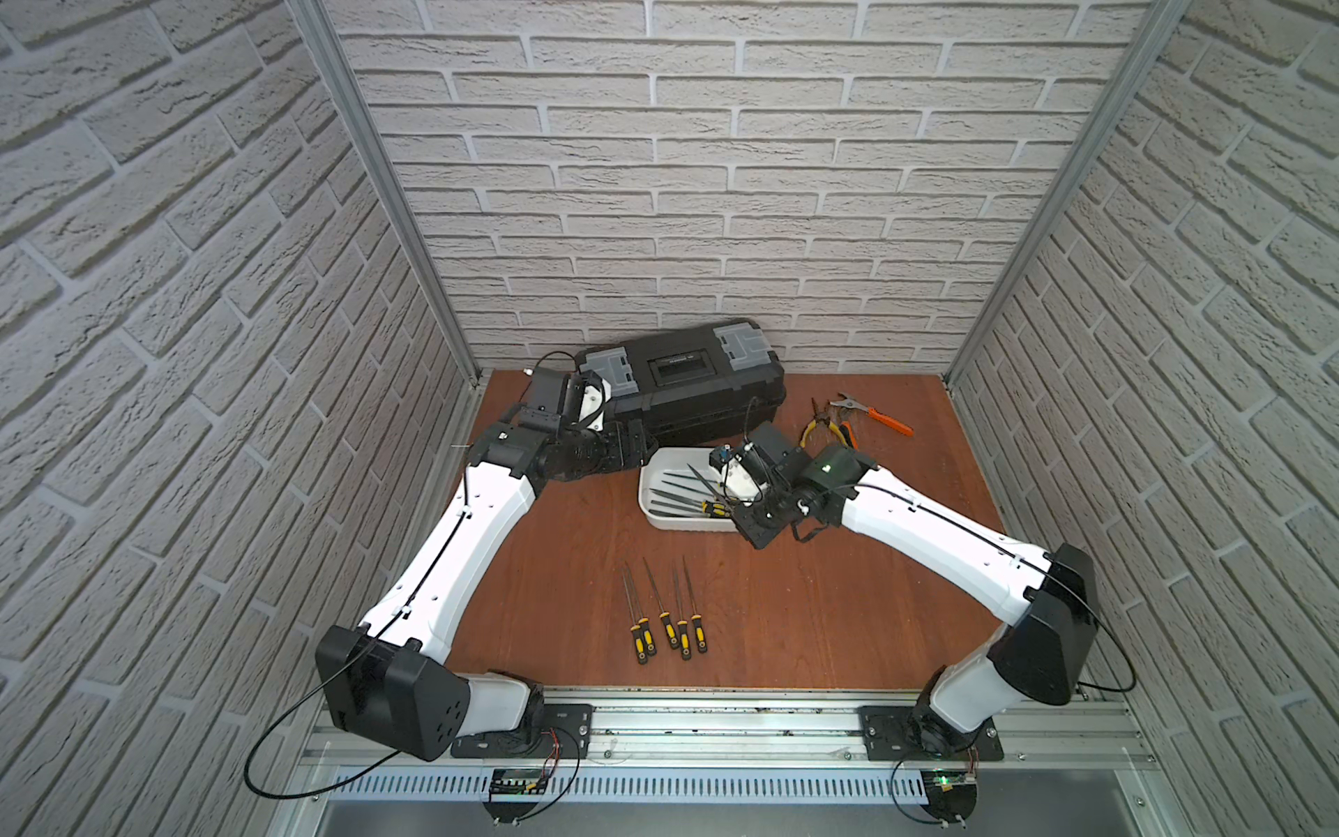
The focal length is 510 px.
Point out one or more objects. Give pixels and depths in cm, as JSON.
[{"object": "orange handled pliers", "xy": [844, 404], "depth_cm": 116.1}, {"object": "aluminium front rail frame", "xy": [812, 732], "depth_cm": 77.1}]
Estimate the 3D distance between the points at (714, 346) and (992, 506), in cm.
64.6
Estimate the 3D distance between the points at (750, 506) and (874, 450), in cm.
50.3
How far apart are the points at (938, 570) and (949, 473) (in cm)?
64.9
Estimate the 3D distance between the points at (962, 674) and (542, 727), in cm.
55.0
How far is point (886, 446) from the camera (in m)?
1.101
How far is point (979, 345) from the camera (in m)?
1.156
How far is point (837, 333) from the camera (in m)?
1.184
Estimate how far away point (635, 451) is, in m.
0.689
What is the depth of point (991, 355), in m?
1.133
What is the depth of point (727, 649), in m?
0.837
